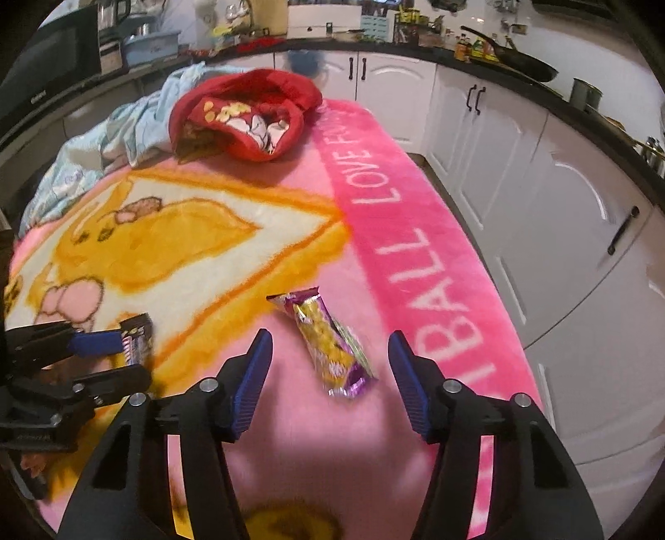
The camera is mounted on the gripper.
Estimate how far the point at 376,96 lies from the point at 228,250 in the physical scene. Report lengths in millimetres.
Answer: About 1300 millimetres, straight-line.
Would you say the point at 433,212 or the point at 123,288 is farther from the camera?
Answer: I think the point at 433,212.
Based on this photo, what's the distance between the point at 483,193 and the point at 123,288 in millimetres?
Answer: ~1041 millimetres
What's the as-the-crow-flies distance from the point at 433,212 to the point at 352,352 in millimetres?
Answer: Around 176 millimetres.
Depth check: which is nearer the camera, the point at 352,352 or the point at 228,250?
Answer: Going with the point at 352,352.
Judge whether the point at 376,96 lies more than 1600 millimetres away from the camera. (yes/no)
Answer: No.
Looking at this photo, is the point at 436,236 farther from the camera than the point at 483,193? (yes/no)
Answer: No.
